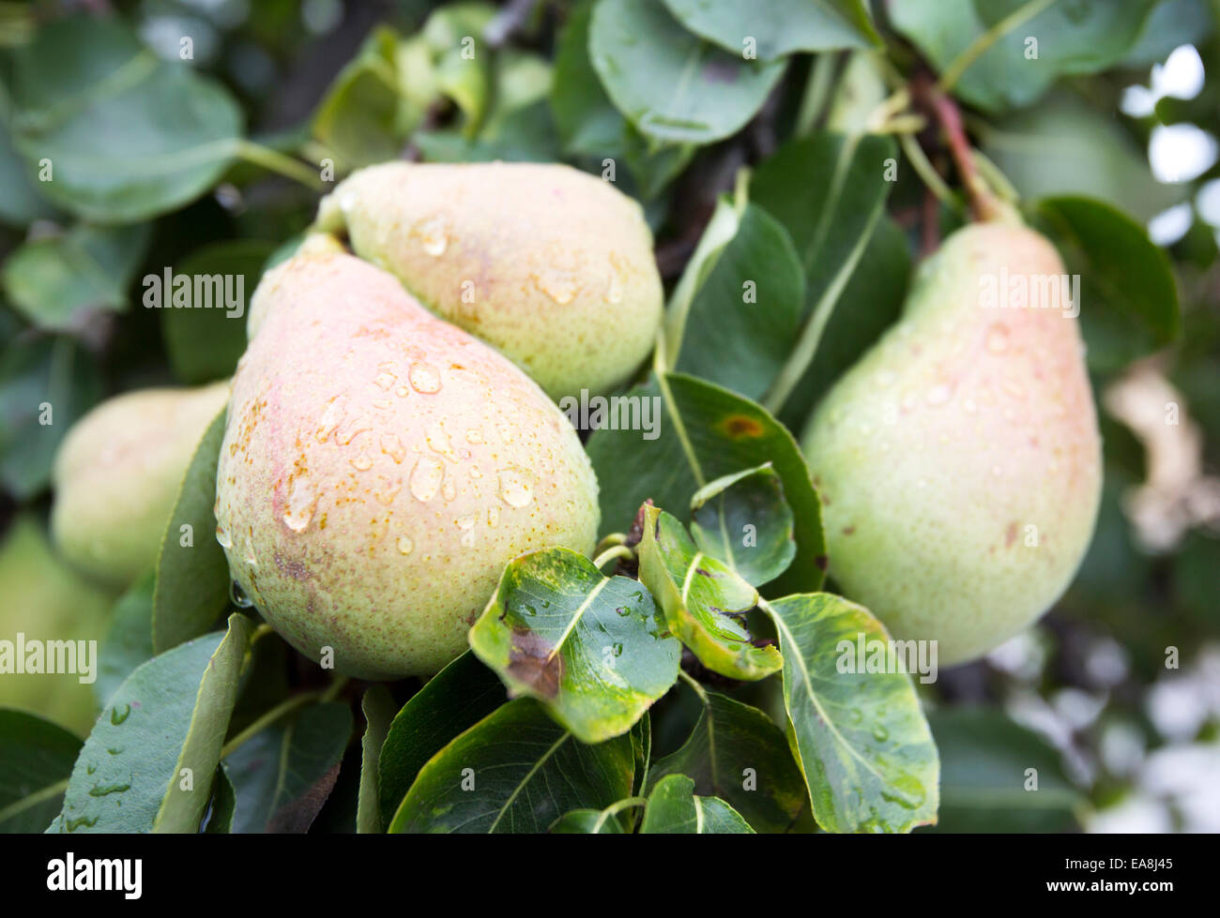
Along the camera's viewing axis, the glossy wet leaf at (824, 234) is 304 millimetres out.
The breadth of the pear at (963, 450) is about 59 millimetres.
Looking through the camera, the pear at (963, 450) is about 262 millimetres away.
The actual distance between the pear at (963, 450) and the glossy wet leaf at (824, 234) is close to 68 millimetres.
